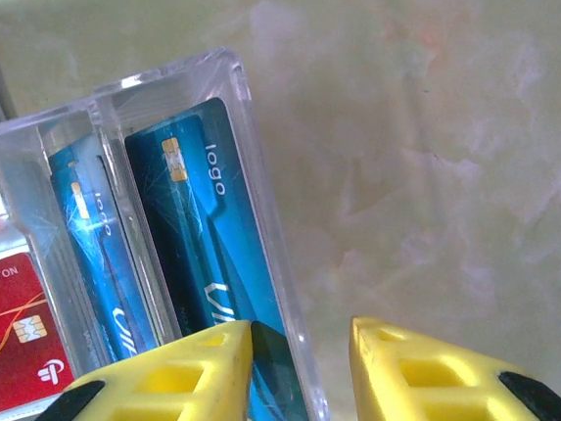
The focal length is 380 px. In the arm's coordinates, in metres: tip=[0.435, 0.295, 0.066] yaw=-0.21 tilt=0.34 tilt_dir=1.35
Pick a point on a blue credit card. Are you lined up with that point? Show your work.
Blue credit card: pixel (185, 162)
Going straight down, the gripper lands at: (300, 335)
Gap right in the image ≈ -0.028 m
Gap up in the image ≈ 0.043 m
Image right, in the arm's axes = (cos(yaw), sin(yaw)) = (cos(-0.21), sin(-0.21)) = (0.978, -0.208)
Image up, in the arm's axes = (-sin(yaw), cos(yaw)) = (0.208, 0.978)
Move = gap right * image right + gap up * image up = -0.028 * (0.978, -0.208) + 0.043 * (0.208, 0.978) = (-0.018, 0.048) m
Target = tip + move = (0.435, 0.295) + (-0.018, 0.048) = (0.417, 0.343) m
Distance to move = sqrt((-0.018)^2 + 0.048^2) = 0.051 m
Lined up (within 0.02 m)? 0.051 >= 0.02, so no
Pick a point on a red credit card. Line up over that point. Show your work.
Red credit card: pixel (23, 369)
Going straight down, the gripper lands at: (300, 335)
Gap right in the image ≈ -0.103 m
Gap up in the image ≈ -0.032 m
Image right, in the arm's axes = (cos(yaw), sin(yaw)) = (cos(-0.21), sin(-0.21)) = (0.978, -0.208)
Image up, in the arm's axes = (-sin(yaw), cos(yaw)) = (0.208, 0.978)
Move = gap right * image right + gap up * image up = -0.103 * (0.978, -0.208) + (-0.032) * (0.208, 0.978) = (-0.107, -0.010) m
Target = tip + move = (0.435, 0.295) + (-0.107, -0.010) = (0.328, 0.285) m
Distance to move = sqrt((-0.107)^2 + (-0.010)^2) = 0.107 m
Already lined up (within 0.02 m)? 0.107 >= 0.02, so no
